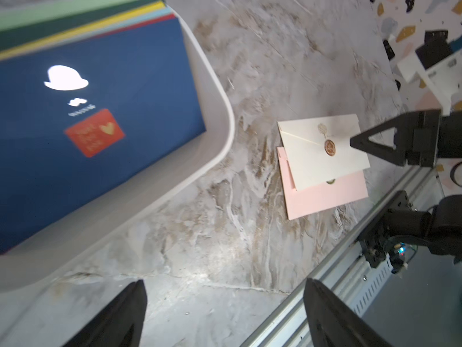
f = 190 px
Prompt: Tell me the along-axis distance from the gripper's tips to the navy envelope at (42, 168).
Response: about 3.0 inches

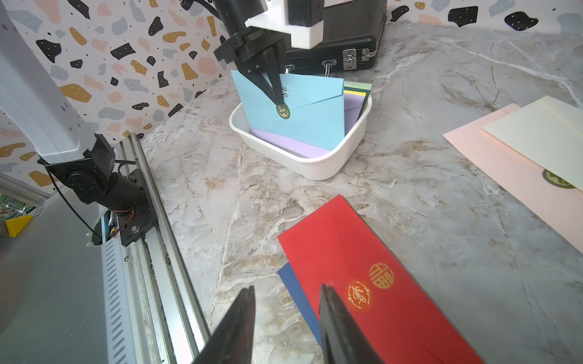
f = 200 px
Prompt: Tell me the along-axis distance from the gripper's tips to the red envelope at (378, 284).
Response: about 3.7 inches

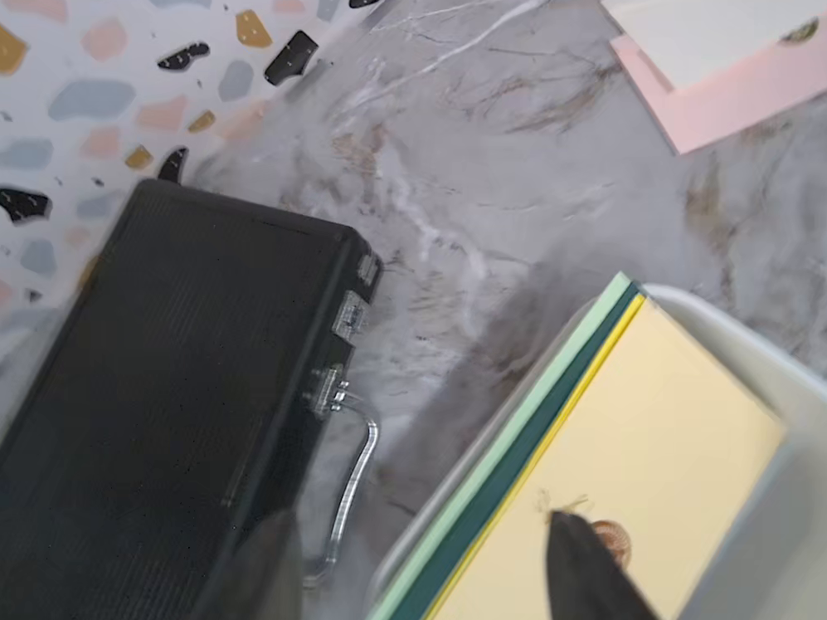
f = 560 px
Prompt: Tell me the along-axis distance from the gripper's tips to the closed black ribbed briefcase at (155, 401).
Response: about 8.2 inches

